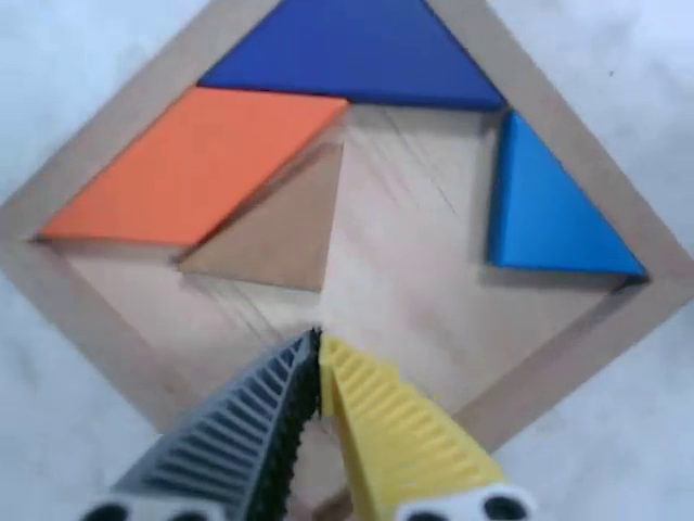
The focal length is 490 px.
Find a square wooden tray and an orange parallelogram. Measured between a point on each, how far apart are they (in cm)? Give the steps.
Square wooden tray: at (104, 327), depth ≈ 12.1 cm
Orange parallelogram: at (195, 163), depth ≈ 11.5 cm
Offset in the image plane ≈ 4.6 cm
Depth offset = 12.1 - 11.5 = 0.6 cm
Total distance = sqrt(offset in the image plane^2 + depth offset^2) = sqrt(4.6^2 + 0.6^2) = 4.6 cm
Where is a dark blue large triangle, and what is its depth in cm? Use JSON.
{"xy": [352, 48], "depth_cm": 11.1}
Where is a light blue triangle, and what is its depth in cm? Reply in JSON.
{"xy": [547, 205], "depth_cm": 11.3}
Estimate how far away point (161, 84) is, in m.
0.11
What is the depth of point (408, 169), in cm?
12.1
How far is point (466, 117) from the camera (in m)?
0.12
